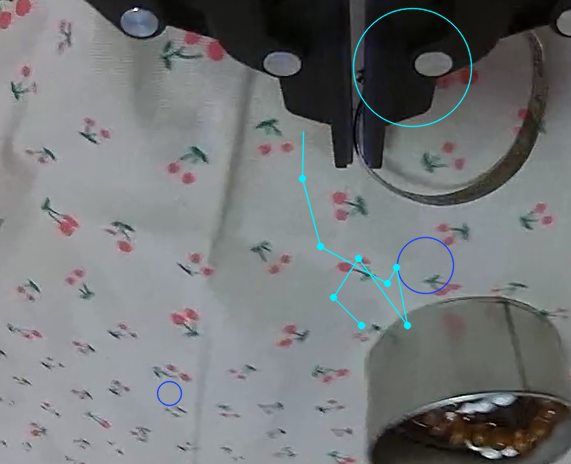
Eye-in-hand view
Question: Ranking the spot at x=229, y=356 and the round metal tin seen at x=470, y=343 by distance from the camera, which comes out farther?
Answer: the spot at x=229, y=356

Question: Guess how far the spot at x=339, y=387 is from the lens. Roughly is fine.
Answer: 8 inches

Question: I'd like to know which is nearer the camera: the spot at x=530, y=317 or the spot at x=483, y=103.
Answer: the spot at x=483, y=103

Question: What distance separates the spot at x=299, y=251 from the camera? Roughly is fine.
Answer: 6 inches

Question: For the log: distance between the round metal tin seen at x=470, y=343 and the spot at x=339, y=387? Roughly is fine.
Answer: 3 inches

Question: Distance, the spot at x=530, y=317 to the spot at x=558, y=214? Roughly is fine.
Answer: 2 inches

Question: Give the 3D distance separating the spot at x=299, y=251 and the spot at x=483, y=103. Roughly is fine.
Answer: 3 inches

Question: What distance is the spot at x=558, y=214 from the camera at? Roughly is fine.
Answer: 6 inches

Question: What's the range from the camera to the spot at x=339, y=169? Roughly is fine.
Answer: 6 inches

